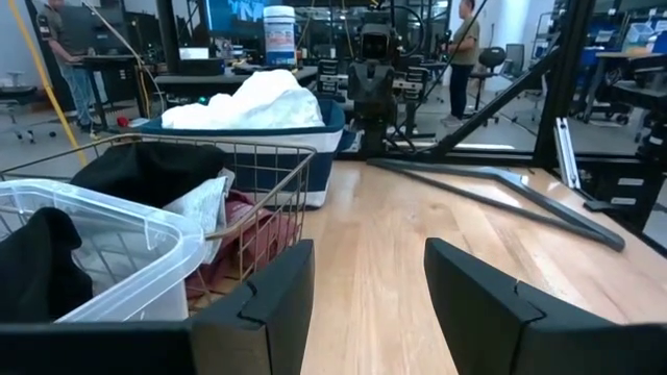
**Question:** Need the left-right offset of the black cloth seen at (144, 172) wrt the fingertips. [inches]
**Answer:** 8.2 in to the left

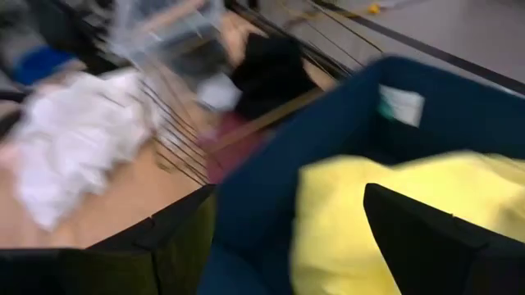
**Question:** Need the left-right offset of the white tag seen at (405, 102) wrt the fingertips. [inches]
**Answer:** 5.7 in to the right

